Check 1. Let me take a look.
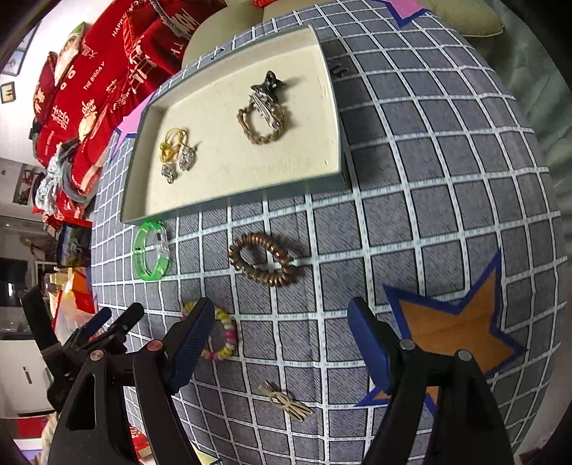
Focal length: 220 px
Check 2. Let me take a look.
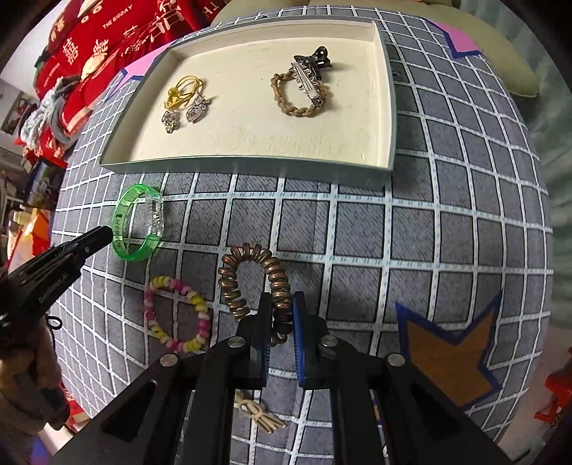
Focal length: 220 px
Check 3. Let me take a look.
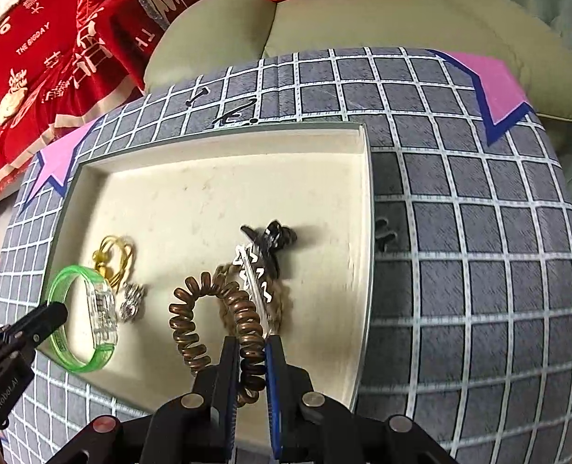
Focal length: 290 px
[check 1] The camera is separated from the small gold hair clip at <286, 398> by 16 cm.
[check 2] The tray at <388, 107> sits 12 cm from the camera.
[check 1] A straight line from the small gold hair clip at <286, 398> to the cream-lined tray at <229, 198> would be 18 cm long.
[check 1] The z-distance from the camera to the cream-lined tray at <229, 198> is 18 cm.
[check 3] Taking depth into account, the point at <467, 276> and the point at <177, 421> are 19 cm apart.
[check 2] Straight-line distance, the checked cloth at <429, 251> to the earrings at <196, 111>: 24 cm.
